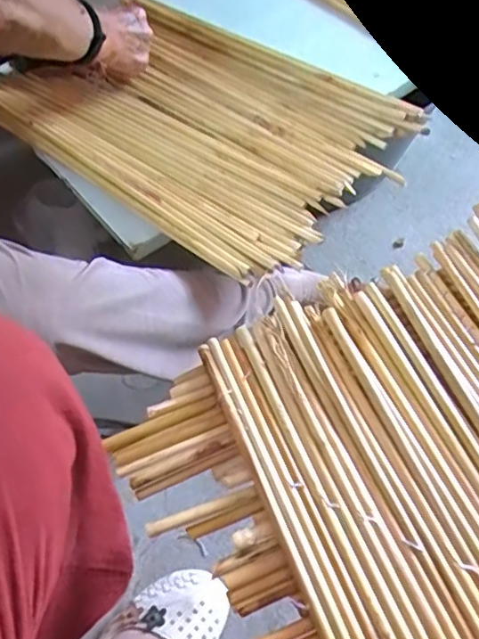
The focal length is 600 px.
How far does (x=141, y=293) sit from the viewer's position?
560 mm

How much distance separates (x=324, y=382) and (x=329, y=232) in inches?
21.48

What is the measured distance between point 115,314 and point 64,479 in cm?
22.1

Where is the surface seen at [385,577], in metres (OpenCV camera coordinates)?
(0.082, 0.146, 0.335)

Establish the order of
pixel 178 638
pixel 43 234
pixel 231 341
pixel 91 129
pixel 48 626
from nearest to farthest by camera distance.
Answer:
pixel 48 626 → pixel 231 341 → pixel 178 638 → pixel 91 129 → pixel 43 234

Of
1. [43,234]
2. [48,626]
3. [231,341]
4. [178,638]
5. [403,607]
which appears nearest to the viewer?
[403,607]

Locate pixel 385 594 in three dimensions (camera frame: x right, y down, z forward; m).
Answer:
(0.081, 0.153, 0.329)

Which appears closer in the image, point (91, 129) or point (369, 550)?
point (369, 550)

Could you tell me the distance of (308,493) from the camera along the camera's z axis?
36.4 cm

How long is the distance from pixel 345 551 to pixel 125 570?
13.9 centimetres

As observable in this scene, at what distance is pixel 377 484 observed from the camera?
0.362m

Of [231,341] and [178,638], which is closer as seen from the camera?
[231,341]

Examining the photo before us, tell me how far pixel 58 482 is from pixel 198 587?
331 mm

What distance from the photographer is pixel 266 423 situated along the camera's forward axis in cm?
39.2

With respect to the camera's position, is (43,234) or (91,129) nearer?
(91,129)

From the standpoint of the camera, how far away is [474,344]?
414 millimetres

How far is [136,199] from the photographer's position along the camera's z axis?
2.235ft

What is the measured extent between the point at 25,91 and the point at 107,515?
691 millimetres

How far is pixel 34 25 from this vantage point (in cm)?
56.7

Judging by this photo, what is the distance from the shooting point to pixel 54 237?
870mm

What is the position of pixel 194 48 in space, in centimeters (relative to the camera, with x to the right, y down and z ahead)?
(-6.4, -38.6, 85.8)

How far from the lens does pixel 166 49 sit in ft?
2.828

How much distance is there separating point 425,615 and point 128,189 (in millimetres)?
537
